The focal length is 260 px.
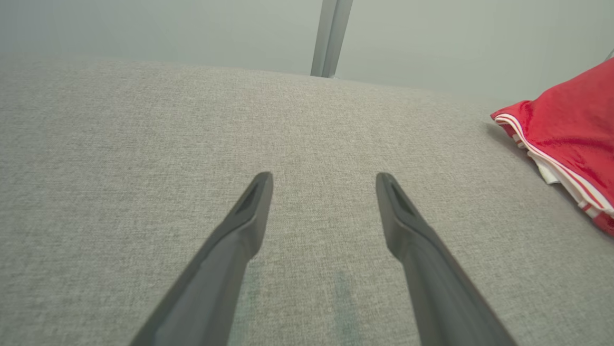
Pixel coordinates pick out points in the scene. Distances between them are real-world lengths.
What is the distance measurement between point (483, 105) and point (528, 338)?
1.195 feet

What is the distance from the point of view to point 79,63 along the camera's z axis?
0.273 metres

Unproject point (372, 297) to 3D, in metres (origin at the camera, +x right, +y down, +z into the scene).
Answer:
(0.035, 0.066, 0.136)

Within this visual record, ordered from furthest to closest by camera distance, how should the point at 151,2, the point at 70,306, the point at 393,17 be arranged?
the point at 393,17
the point at 151,2
the point at 70,306

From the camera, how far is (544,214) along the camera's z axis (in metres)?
0.206

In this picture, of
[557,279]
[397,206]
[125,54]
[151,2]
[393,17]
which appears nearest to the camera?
[397,206]

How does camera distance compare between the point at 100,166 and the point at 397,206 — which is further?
the point at 100,166

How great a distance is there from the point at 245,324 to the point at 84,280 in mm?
78

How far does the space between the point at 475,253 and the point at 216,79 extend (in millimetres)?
295

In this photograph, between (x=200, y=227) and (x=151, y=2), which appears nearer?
(x=200, y=227)

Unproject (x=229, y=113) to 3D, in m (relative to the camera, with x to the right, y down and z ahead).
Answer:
(-0.071, -0.054, 0.235)

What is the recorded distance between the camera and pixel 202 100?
0.804 feet

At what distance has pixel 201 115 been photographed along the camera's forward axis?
225mm

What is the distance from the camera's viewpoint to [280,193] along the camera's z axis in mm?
174

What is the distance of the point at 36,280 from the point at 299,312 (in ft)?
0.401

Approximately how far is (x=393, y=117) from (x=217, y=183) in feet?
0.679

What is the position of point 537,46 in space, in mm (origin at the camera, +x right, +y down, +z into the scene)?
(725, -399, 741)

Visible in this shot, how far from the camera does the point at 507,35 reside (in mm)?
704

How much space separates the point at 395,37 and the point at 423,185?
60.5cm

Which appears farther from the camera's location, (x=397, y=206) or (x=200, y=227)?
(x=200, y=227)

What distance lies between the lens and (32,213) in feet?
0.449

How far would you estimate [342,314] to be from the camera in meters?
0.128

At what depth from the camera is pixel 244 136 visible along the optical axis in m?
0.213
